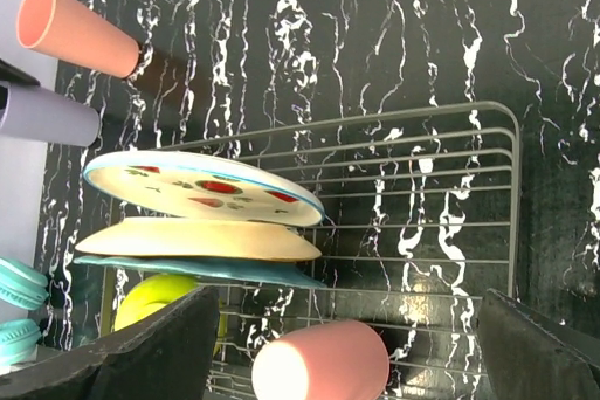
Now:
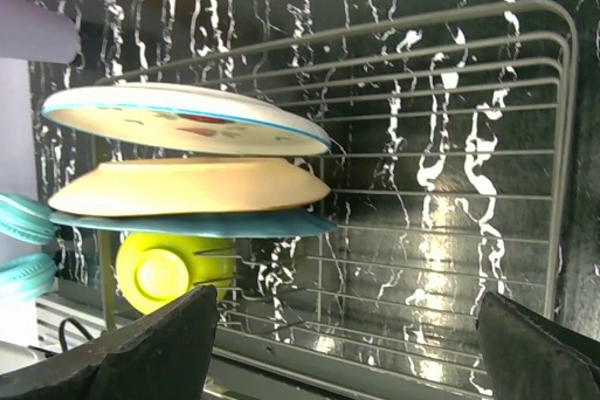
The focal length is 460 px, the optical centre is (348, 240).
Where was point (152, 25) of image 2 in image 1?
[170, 117]
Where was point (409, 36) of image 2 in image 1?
[393, 133]
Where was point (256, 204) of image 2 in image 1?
[261, 253]
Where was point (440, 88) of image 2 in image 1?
[418, 172]
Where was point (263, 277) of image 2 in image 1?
[252, 340]
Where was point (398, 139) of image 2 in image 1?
[381, 215]
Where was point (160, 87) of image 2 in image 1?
[191, 153]
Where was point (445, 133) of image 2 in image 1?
[421, 210]
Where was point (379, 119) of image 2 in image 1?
[366, 197]
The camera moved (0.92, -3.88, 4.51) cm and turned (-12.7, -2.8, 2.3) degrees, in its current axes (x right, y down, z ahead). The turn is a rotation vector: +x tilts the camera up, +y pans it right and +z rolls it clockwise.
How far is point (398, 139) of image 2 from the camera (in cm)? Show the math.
In image 1: (381, 215)
Lens distortion: small
Without the rotation = (381, 215) rotated by (12.7, 2.8, -2.3) degrees = (402, 108)
Parallax in y = 108 - 139 = -31 px
Pixels from centre = 108 - 240 = -132 px
Depth = (focal length · move down - pixels from centre · move ahead) / parallax = (460 · (-3.88) - (-132) · 4.51) / (-31) = (-1784.8 - (-595.32)) / (-31) = -1189.48 / (-31) = 38.4 cm
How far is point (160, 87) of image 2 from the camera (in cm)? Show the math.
In image 1: (191, 153)
Lens distortion: small
Without the rotation = (191, 153) rotated by (12.7, 2.8, -2.3) degrees = (200, 50)
Parallax in x = 200 - 160 = 40 px
Pixels from centre = 200 - 348 = -148 px
Depth = (focal length · move right - pixels from centre · move ahead) / parallax = (460 · 0.92 - (-148) · 4.51) / 40 = (423.2 - (-667.48)) / 40 = 1090.68 / 40 = 27.3 cm
